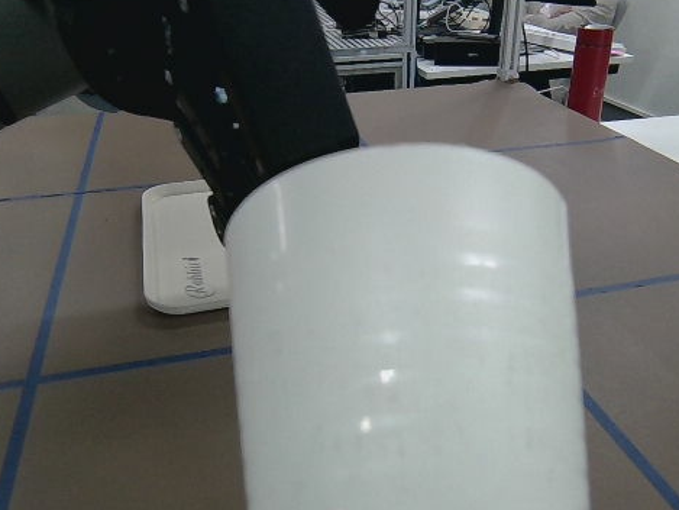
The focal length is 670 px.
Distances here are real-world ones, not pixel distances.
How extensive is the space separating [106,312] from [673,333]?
1.630 feet

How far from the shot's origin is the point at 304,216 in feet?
0.41

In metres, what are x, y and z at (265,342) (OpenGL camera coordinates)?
(-0.014, -0.017, -0.127)

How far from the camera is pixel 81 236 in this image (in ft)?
2.49

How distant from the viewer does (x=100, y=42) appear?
23.4 centimetres

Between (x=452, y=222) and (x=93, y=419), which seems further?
(x=93, y=419)

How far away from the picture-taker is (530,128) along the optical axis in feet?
3.55

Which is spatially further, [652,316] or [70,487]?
[652,316]

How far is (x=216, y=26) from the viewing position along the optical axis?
188 millimetres

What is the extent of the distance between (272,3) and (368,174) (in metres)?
0.09

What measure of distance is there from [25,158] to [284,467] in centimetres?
100.5

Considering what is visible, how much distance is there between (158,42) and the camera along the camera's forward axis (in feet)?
0.75

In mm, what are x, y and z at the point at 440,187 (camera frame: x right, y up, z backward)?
(19, 12, -123)

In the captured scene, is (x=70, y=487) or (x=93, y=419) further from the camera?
(x=93, y=419)

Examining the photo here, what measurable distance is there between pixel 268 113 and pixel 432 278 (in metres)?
0.09

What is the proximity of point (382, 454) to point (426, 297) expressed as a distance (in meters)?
0.03

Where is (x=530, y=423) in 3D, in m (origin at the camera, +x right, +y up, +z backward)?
(0.034, -0.030, -0.118)

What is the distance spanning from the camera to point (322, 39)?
7.66 inches

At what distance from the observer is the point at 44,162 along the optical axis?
3.217 ft

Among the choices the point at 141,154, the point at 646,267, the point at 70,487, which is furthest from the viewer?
the point at 141,154

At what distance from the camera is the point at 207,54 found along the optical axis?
0.646ft

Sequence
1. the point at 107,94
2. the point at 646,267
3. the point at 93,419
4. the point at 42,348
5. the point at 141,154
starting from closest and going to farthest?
the point at 107,94, the point at 93,419, the point at 42,348, the point at 646,267, the point at 141,154

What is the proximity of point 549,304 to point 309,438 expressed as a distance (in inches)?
2.08
